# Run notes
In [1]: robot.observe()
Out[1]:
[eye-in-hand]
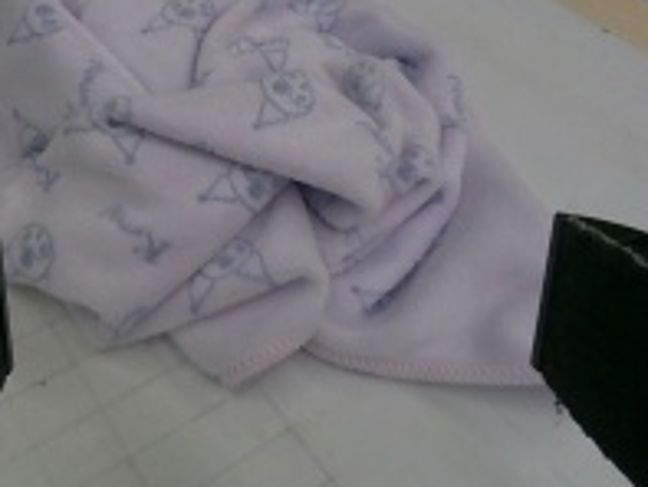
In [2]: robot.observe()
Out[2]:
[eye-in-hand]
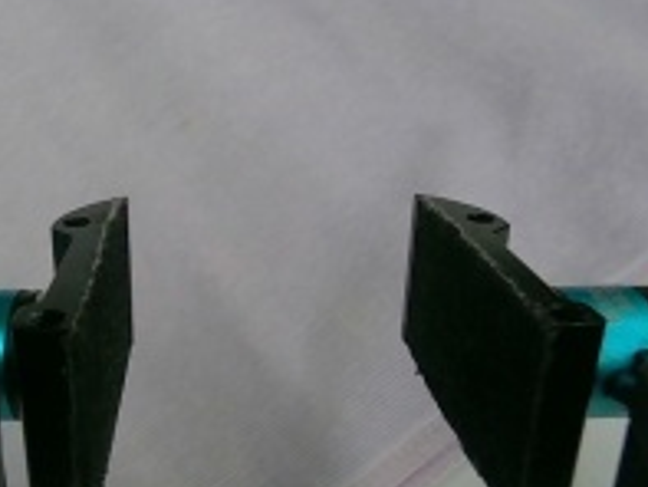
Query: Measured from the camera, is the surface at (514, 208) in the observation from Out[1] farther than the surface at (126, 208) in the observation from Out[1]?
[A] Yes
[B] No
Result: [A] Yes
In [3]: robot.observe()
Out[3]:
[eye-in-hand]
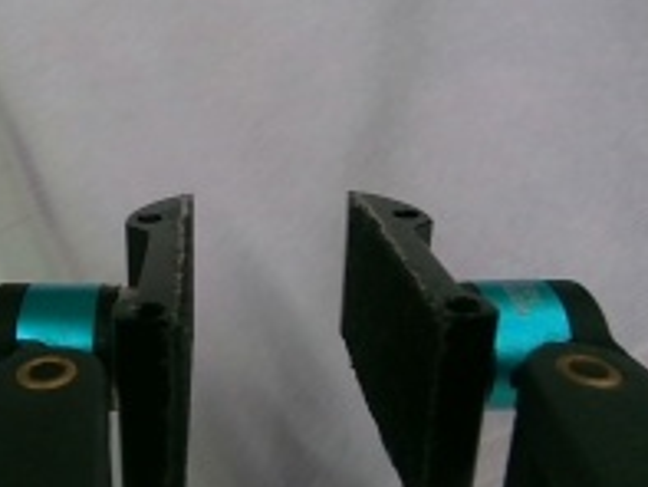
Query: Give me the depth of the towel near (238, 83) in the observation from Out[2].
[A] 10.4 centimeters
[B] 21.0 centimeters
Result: [B] 21.0 centimeters
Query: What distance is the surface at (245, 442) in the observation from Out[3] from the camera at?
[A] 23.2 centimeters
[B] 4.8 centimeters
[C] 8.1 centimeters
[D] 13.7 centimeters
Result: [D] 13.7 centimeters
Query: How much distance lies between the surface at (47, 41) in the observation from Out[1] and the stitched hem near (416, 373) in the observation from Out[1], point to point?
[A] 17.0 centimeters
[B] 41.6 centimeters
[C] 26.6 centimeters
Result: [A] 17.0 centimeters
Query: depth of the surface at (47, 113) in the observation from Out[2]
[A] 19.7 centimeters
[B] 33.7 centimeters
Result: [A] 19.7 centimeters
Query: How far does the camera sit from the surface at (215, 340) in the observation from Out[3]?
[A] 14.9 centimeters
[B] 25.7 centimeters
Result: [A] 14.9 centimeters
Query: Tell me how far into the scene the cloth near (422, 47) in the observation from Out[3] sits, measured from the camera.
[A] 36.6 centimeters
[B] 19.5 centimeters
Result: [B] 19.5 centimeters
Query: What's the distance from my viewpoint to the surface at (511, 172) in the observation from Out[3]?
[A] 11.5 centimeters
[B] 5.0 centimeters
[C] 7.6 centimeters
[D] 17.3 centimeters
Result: [D] 17.3 centimeters
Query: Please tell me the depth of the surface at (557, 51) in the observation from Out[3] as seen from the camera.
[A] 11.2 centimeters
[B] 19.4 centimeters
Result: [B] 19.4 centimeters
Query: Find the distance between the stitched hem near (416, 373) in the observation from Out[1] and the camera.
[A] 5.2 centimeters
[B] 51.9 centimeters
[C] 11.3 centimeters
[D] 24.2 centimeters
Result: [D] 24.2 centimeters
